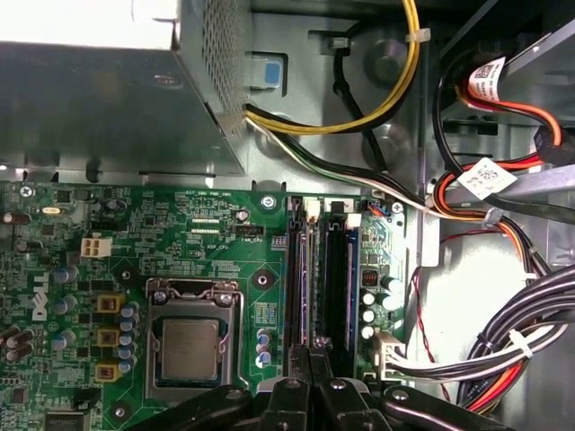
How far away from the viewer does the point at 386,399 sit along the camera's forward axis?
9.2 cm

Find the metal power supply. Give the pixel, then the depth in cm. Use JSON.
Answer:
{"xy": [90, 99], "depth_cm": 8.3}

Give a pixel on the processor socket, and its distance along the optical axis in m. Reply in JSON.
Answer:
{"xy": [190, 346], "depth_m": 0.191}

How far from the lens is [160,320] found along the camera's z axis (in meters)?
0.192

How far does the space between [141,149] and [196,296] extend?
0.088 meters

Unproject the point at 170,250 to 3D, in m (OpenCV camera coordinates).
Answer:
(-0.065, 0.017, 0.198)

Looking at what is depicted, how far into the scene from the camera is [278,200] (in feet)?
0.658

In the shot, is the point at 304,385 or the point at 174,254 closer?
the point at 304,385

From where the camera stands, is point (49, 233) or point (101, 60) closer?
point (101, 60)

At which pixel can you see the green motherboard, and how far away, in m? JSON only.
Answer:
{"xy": [207, 233], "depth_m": 0.199}

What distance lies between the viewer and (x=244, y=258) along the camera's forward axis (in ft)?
0.654

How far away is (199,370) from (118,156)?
4.64 inches

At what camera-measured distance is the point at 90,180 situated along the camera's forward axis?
203mm

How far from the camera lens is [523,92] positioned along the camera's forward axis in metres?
0.163

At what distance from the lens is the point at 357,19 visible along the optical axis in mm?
214

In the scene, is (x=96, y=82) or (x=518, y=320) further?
(x=518, y=320)

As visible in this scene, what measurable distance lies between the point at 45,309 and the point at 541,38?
0.262 metres

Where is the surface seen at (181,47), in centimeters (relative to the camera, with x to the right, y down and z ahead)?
(-1.8, -3.0, 6.0)

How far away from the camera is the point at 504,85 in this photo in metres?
0.155

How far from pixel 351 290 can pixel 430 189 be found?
81 millimetres
